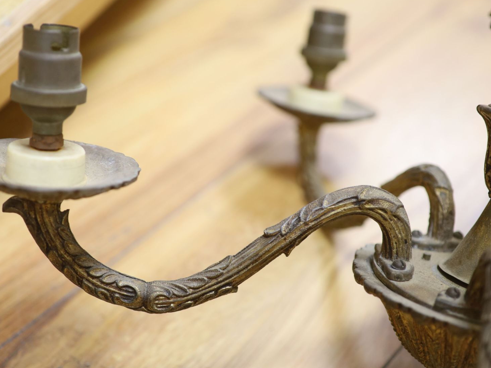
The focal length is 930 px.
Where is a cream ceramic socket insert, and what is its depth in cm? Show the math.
Location: (44, 165)
Edges: (6, 163), (85, 167)
Span in the image = sqrt((85 - 6)**2 + (167 - 163)**2) = 79 px
True span ~ 3.4 cm
Depth = focal length * true span / span in the image = 930 * 3.4 / 79 = 40.0 cm
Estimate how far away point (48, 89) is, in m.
0.393
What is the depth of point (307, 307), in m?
0.568
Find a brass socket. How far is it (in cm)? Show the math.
Location: (49, 80)
Edges: (46, 149), (51, 25)
Span in the image = sqrt((51 - 46)**2 + (149 - 25)**2) = 124 px
True span ~ 5.3 cm
Depth = focal length * true span / span in the image = 930 * 5.3 / 124 = 39.8 cm
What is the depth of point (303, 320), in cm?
55.7
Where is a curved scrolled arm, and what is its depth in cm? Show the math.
Location: (214, 273)
Edges: (53, 263), (406, 230)
Span in the image = sqrt((406 - 53)**2 + (263 - 230)**2) = 355 px
True span ~ 16.9 cm
Depth = focal length * true span / span in the image = 930 * 16.9 / 355 = 44.3 cm
